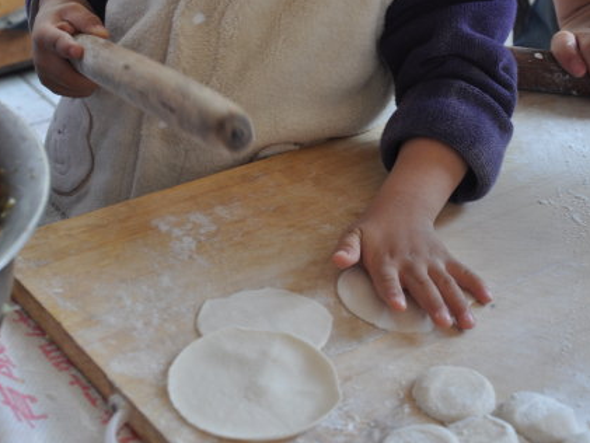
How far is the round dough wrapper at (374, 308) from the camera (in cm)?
78.4
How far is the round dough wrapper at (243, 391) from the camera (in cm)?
69.1
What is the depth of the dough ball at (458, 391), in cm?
68.8
